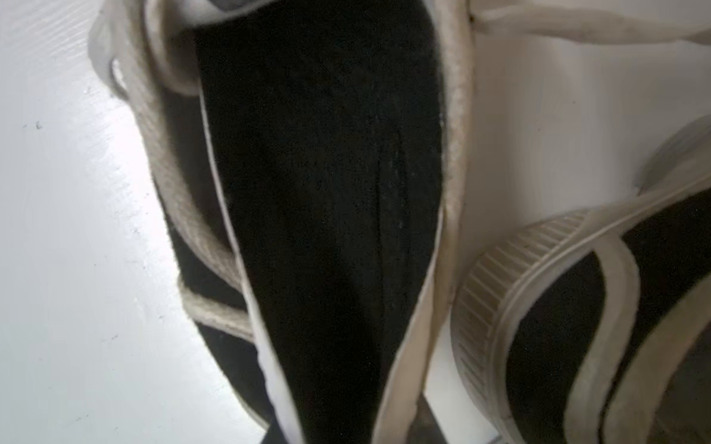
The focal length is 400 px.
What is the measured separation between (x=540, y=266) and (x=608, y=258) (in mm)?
21

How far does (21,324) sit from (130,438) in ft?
0.22

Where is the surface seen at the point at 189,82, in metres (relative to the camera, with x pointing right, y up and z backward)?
(-0.037, 0.029, -0.086)

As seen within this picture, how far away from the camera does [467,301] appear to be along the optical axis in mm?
160

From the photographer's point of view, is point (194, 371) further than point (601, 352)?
Yes

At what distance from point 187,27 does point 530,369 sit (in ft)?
0.40

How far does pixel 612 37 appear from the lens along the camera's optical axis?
164mm

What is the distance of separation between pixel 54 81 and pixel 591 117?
225 mm

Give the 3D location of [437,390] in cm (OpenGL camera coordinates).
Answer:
(3.6, -6.9, -18.2)

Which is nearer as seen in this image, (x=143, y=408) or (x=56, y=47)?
(x=56, y=47)

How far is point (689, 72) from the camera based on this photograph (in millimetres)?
167

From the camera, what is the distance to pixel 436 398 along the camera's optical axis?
0.601 feet

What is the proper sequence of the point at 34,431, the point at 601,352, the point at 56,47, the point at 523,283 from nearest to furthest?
the point at 601,352 → the point at 523,283 → the point at 56,47 → the point at 34,431

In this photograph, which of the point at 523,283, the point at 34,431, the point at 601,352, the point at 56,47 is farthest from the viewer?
the point at 34,431

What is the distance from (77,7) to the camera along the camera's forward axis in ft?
0.52

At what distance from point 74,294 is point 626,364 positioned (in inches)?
7.98

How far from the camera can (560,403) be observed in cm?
10.9

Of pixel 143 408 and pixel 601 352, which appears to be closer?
pixel 601 352

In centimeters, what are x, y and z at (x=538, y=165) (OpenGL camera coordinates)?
(7.6, 2.2, -17.0)

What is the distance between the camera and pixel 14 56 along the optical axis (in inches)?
6.26

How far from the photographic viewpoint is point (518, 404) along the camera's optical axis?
123mm

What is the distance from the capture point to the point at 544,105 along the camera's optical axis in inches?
6.57
